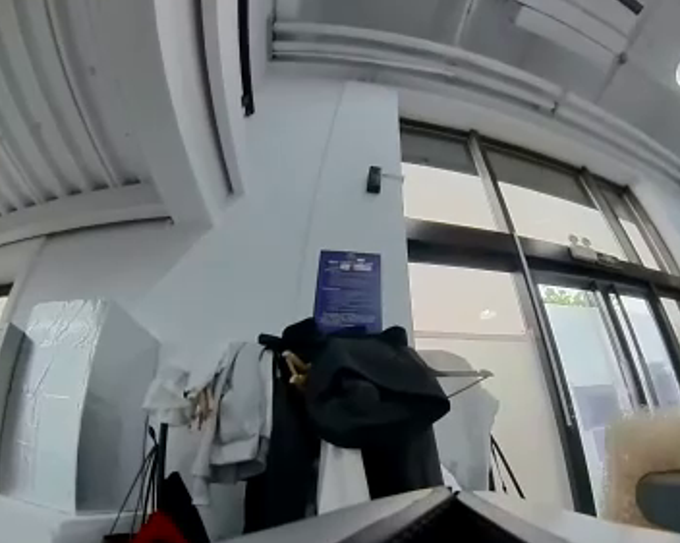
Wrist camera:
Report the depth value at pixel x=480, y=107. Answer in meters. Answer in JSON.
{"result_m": 3.1}
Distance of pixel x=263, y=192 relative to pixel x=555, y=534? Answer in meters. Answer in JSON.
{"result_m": 2.0}
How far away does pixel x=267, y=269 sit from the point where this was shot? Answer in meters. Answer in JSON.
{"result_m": 1.5}
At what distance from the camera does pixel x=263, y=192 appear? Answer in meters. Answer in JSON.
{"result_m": 1.9}
